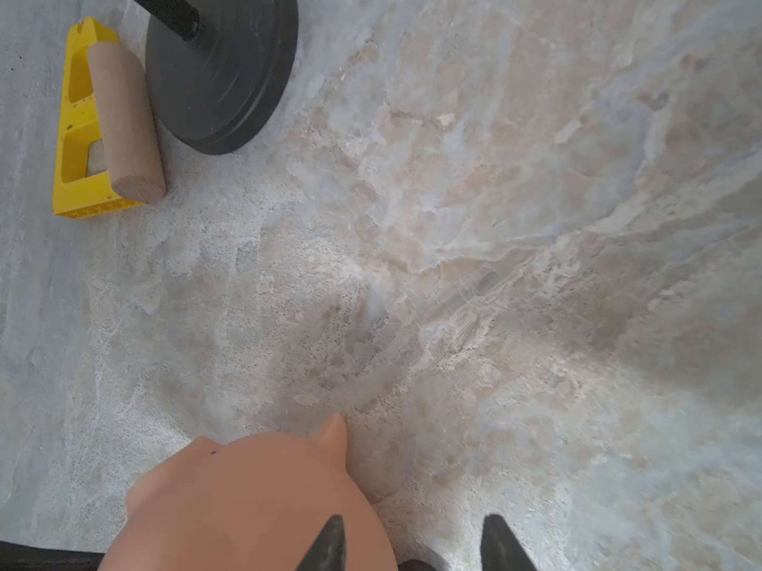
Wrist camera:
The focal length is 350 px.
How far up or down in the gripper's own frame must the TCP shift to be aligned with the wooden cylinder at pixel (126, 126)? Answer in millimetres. up 96
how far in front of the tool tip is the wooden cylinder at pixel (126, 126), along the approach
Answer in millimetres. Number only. 202
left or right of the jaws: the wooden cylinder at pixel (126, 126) left
